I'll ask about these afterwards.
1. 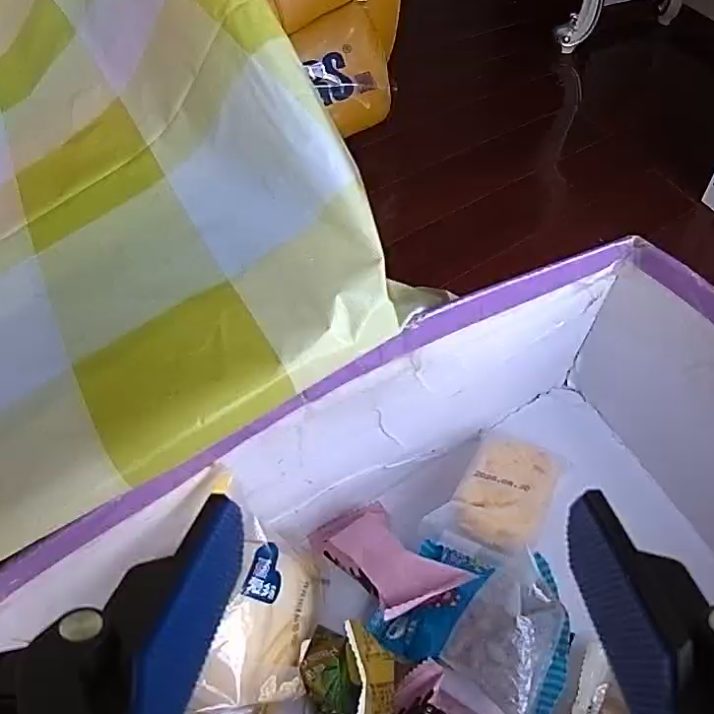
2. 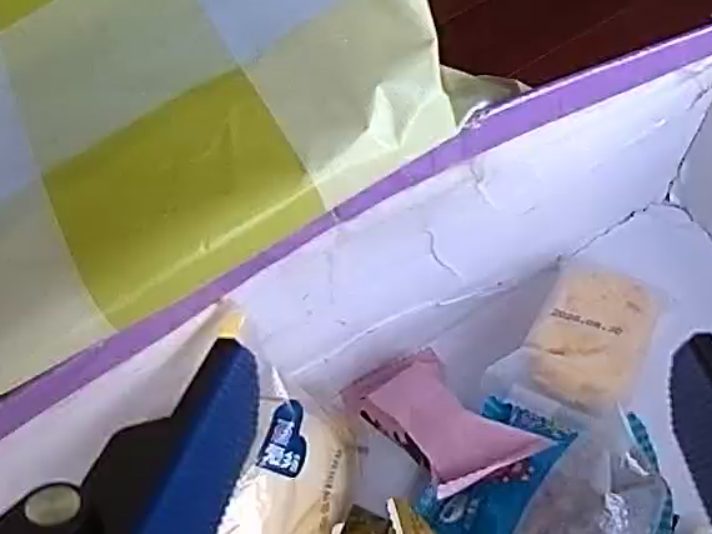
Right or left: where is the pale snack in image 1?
right
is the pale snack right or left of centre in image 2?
right
